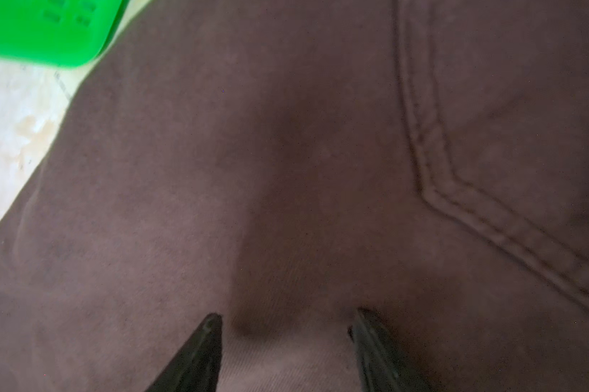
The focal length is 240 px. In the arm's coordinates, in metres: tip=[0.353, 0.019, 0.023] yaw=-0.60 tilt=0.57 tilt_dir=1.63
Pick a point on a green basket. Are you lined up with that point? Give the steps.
Green basket: at (53, 24)
Spot straight below the gripper: (290, 327)
Gap right in the image ≈ -0.111 m
Gap up in the image ≈ 0.125 m
Image right, in the arm's axes = (cos(yaw), sin(yaw)) = (cos(-0.60), sin(-0.60)) = (0.825, -0.565)
Image up, in the arm's axes = (-sin(yaw), cos(yaw)) = (0.565, 0.825)
Move = gap right × image right + gap up × image up = -0.111 × (0.825, -0.565) + 0.125 × (0.565, 0.825) = (-0.021, 0.166) m
New position = tip + move = (0.353, 0.019) + (-0.021, 0.166) = (0.332, 0.185) m
Distance to move = √((-0.021)² + 0.166²) = 0.167 m
Lined up (within 0.02 m)? 0.167 ≥ 0.02, so no
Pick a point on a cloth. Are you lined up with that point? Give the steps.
Cloth: at (316, 152)
Spot straight below the gripper: (290, 327)
Gap right in the image ≈ 0.008 m
Gap up in the image ≈ 0.068 m
Image right, in the arm's axes = (cos(yaw), sin(yaw)) = (cos(-0.60), sin(-0.60)) = (0.825, -0.565)
Image up, in the arm's axes = (-sin(yaw), cos(yaw)) = (0.565, 0.825)
Move = gap right × image right + gap up × image up = 0.008 × (0.825, -0.565) + 0.068 × (0.565, 0.825) = (0.045, 0.052) m
New position = tip + move = (0.353, 0.019) + (0.045, 0.052) = (0.398, 0.071) m
Distance to move = √(0.045² + 0.052²) = 0.069 m
Lined up (within 0.02 m)? 0.069 ≥ 0.02, so no
